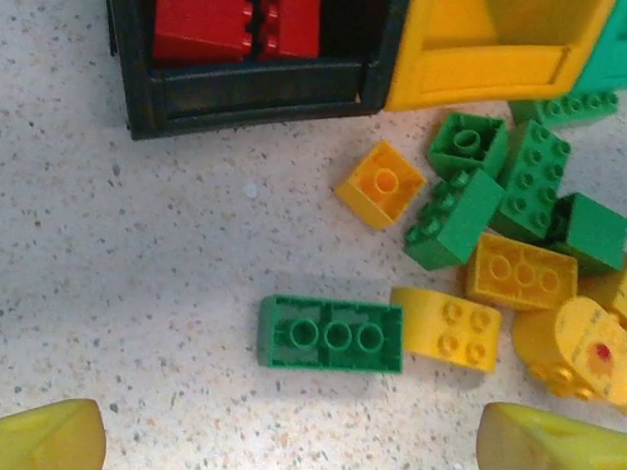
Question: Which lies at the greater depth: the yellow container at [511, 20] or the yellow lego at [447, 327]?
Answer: the yellow container

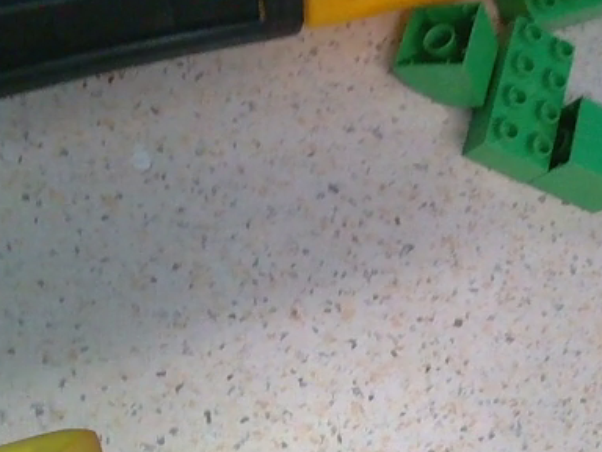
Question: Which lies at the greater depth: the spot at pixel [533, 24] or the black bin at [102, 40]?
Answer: the spot at pixel [533, 24]

